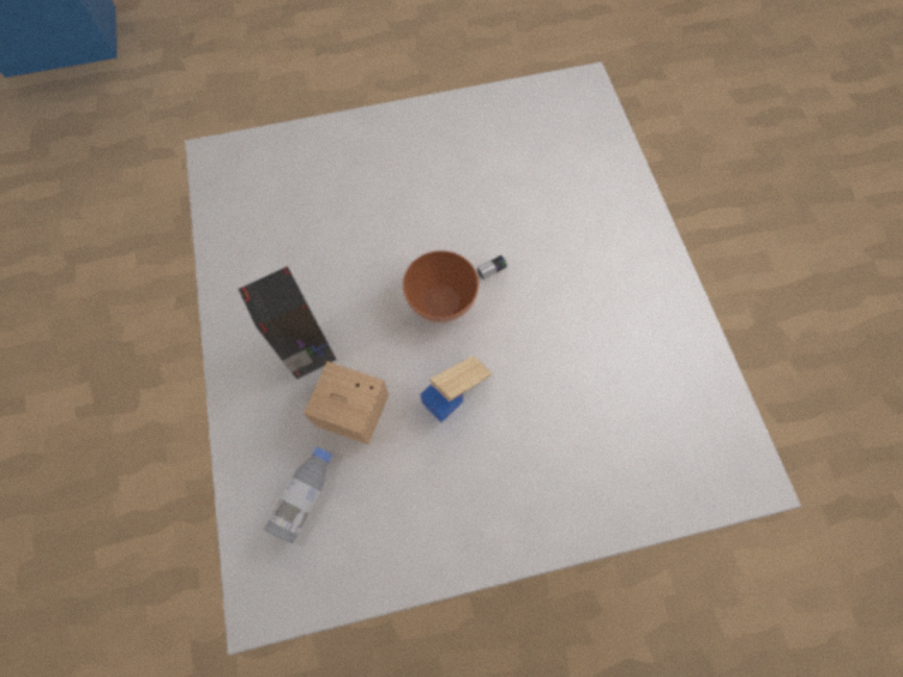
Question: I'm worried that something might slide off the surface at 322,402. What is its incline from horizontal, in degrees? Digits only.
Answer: 1

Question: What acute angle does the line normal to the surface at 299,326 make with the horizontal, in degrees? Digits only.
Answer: 0

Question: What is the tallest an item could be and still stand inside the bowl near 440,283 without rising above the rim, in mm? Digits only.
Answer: 67

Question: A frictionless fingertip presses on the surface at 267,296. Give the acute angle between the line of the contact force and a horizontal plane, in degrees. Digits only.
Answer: 90

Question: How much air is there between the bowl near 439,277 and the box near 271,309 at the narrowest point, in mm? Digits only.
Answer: 145

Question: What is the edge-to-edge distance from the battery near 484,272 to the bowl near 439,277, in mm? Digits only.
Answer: 29

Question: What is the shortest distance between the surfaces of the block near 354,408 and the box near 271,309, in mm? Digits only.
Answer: 28

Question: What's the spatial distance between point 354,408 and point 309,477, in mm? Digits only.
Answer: 123

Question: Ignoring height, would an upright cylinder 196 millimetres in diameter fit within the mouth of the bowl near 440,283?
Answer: No

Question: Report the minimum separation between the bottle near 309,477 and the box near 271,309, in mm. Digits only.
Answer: 129

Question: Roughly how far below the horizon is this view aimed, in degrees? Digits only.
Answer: 67

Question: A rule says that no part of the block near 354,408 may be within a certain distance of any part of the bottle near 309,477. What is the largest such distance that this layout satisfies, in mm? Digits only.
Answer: 34

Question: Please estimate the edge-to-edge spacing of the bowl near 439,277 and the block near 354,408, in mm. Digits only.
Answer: 129

